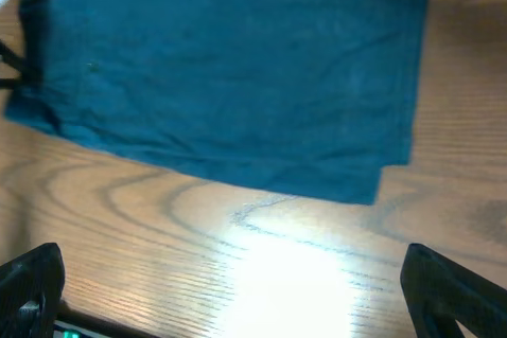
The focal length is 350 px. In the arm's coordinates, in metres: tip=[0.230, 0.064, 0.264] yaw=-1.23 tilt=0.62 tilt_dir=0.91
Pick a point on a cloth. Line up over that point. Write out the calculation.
Cloth: at (228, 63)
Going straight down, the gripper lands at: (330, 201)
Gap right in the image ≈ -0.111 m
Gap up in the image ≈ 0.157 m
Image right, in the arm's axes = (cos(yaw), sin(yaw)) = (cos(-1.23), sin(-1.23)) = (0.334, -0.942)
Image up, in the arm's axes = (-sin(yaw), cos(yaw)) = (0.942, 0.334)
Move = gap right * image right + gap up * image up = -0.111 * (0.334, -0.942) + 0.157 * (0.942, 0.334) = (0.111, 0.157) m
New position = tip + move = (0.230, 0.064) + (0.111, 0.157) = (0.341, 0.221) m
Distance to move = sqrt(0.111^2 + 0.157^2) = 0.192 m
Lined up to begin with (within 0.02 m)? 0.192 >= 0.02, so no
